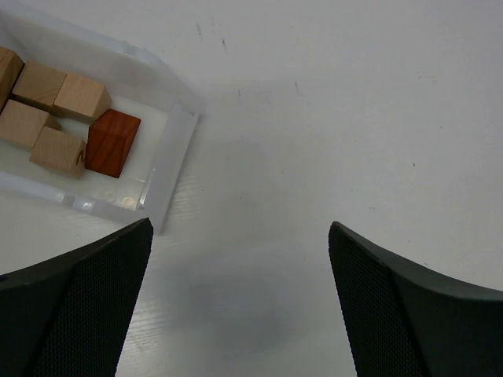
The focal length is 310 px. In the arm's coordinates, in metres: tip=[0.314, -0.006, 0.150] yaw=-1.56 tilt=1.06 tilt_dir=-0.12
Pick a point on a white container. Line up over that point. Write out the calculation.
White container: at (145, 90)
Going straight down, the gripper lands at: (211, 233)
Error right in the image ≈ -0.063 m
Error up in the image ≈ 0.120 m
Image right, in the arm's axes = (cos(yaw), sin(yaw)) = (cos(-1.56), sin(-1.56)) = (0.011, -1.000)
Image up, in the arm's axes = (-sin(yaw), cos(yaw)) = (1.000, 0.011)
Move = error right × image right + error up × image up = -0.063 × (0.011, -1.000) + 0.120 × (1.000, 0.011) = (0.119, 0.064) m
Target = tip + move = (0.314, -0.006) + (0.119, 0.064) = (0.433, 0.058) m
Length of the move = √(0.119² + 0.064²) = 0.135 m
Already lined up (within 0.02 m)? 0.135 ≥ 0.02, so no
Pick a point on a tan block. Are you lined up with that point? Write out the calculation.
Tan block: at (58, 151)
Going straight down, the gripper lands at: (211, 233)
Error right in the image ≈ -0.122 m
Error up in the image ≈ 0.059 m
Image right, in the arm's axes = (cos(yaw), sin(yaw)) = (cos(-1.56), sin(-1.56)) = (0.011, -1.000)
Image up, in the arm's axes = (-sin(yaw), cos(yaw)) = (1.000, 0.011)
Move = error right × image right + error up × image up = -0.122 × (0.011, -1.000) + 0.059 × (1.000, 0.011) = (0.058, 0.123) m
Target = tip + move = (0.314, -0.006) + (0.058, 0.123) = (0.372, 0.117) m
Length of the move = √(0.058² + 0.123²) = 0.136 m
Lined up (within 0.02 m)? 0.136 ≥ 0.02, so no
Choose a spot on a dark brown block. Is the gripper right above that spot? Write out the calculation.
Dark brown block: at (111, 137)
Going straight down, the gripper lands at: (211, 233)
Error right in the image ≈ -0.086 m
Error up in the image ≈ 0.075 m
Image right, in the arm's axes = (cos(yaw), sin(yaw)) = (cos(-1.56), sin(-1.56)) = (0.011, -1.000)
Image up, in the arm's axes = (-sin(yaw), cos(yaw)) = (1.000, 0.011)
Move = error right × image right + error up × image up = -0.086 × (0.011, -1.000) + 0.075 × (1.000, 0.011) = (0.074, 0.087) m
Target = tip + move = (0.314, -0.006) + (0.074, 0.087) = (0.388, 0.081) m
Length of the move = √(0.074² + 0.087²) = 0.114 m
Lined up (within 0.02 m)? 0.114 ≥ 0.02, so no
